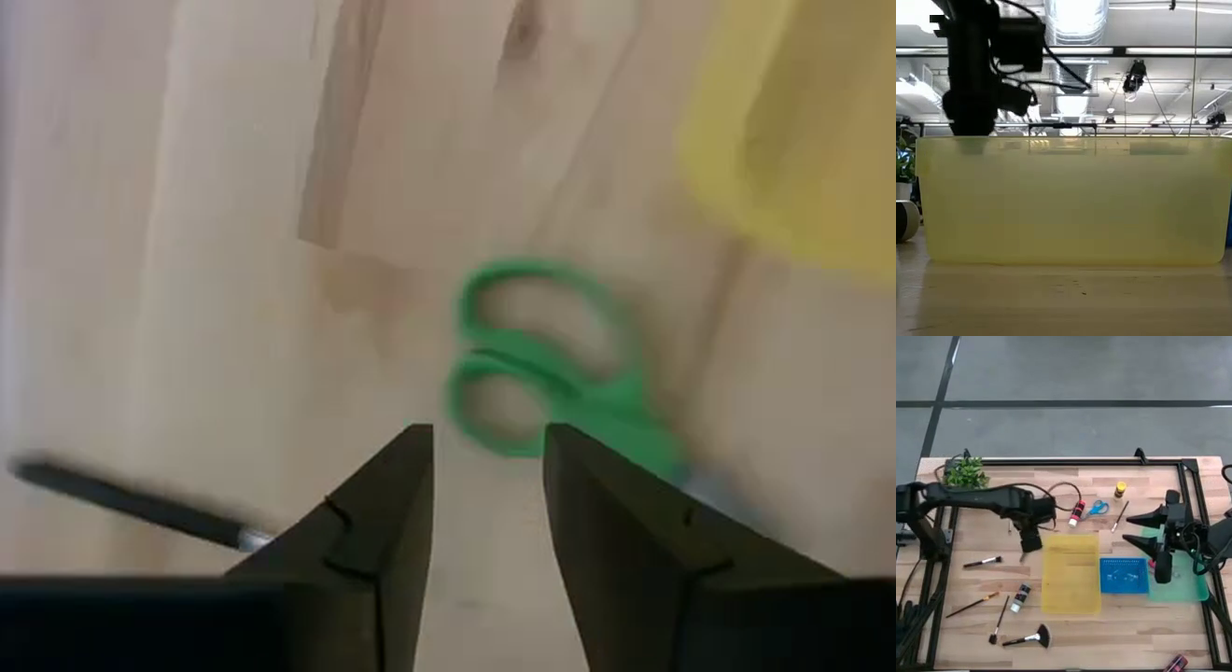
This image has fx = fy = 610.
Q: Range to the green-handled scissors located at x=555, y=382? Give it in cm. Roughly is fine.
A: ~18 centimetres
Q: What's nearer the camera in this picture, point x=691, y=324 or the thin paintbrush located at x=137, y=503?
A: point x=691, y=324
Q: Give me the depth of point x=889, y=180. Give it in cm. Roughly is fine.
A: ~16 centimetres
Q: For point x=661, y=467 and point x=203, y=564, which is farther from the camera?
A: point x=203, y=564
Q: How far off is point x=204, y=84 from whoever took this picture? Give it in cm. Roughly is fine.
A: ~17 centimetres
